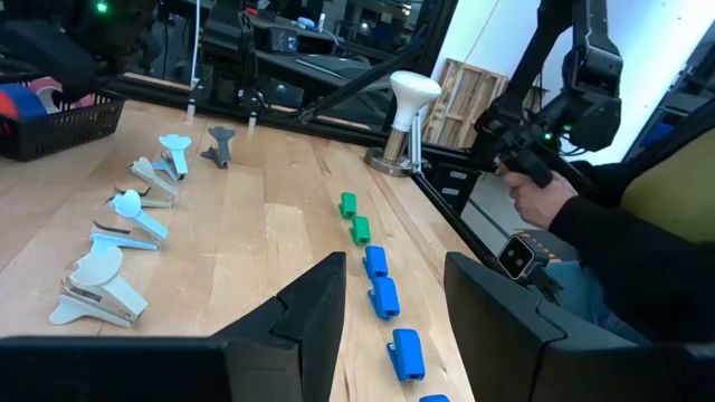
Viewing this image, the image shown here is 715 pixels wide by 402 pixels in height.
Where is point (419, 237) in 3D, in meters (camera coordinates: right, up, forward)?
(0.083, -0.046, 0.514)

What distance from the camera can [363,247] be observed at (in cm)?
44.9

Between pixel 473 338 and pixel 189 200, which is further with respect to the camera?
pixel 189 200

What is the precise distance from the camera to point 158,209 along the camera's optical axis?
1.266 ft

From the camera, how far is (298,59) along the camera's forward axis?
1.263 meters

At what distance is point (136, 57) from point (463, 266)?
45.6 cm

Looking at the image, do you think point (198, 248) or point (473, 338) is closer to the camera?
point (473, 338)

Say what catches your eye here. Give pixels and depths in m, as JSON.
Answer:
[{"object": "white round stand", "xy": [408, 112], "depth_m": 0.663}]

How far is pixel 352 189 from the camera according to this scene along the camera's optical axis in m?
0.587

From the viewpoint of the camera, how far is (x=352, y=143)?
805 mm

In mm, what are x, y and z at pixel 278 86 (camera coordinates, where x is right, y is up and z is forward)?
(-273, 394, 1202)

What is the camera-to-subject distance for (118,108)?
49.2 cm

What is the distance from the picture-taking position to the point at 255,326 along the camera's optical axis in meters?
0.061

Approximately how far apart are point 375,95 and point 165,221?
61.7 cm

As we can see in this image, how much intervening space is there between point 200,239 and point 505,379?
35.3 centimetres

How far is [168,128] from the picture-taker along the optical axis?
0.571 meters

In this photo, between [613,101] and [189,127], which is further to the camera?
[189,127]

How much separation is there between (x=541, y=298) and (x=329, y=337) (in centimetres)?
4.6
